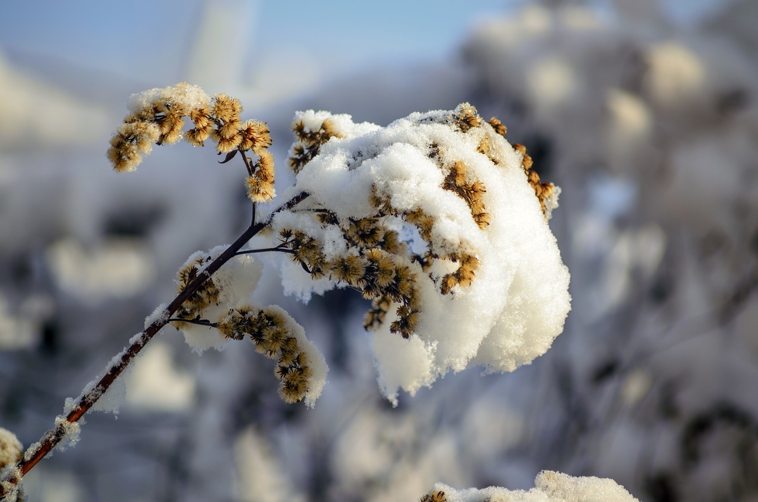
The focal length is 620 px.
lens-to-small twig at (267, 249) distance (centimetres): 18.1
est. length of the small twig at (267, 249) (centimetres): 1.8
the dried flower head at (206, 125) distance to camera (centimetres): 18.3
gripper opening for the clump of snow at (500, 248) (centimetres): 8.0
